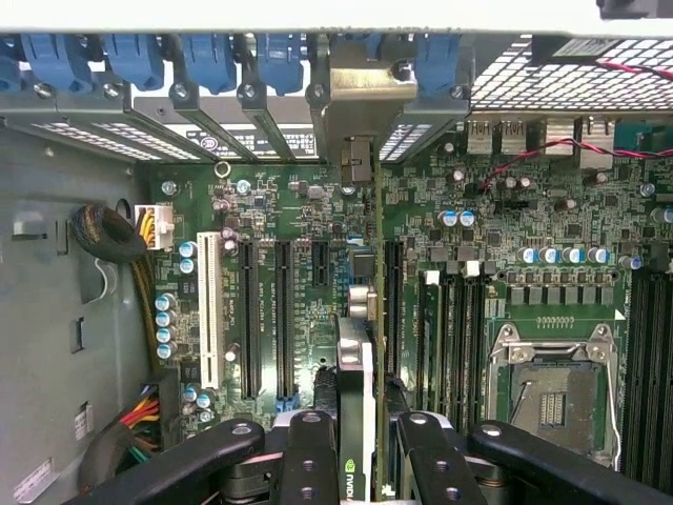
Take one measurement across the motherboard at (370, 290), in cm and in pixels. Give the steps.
Actual size ≈ 27.5 cm
Edges: (157, 276), (632, 308)
Size in the image = sqrt((632 - 157)^2 + (308 - 276)^2) = 476 px
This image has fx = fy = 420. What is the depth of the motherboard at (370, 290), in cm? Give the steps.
Depth = focal length * actual size / size in the image = 420 * 27.5 / 476 = 24.3 cm
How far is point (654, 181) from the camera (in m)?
0.234
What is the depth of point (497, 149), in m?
0.222
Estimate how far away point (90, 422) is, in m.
0.186
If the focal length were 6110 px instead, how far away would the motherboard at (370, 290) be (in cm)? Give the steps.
Depth = focal length * actual size / size in the image = 6110 * 27.5 / 476 = 353.0 cm
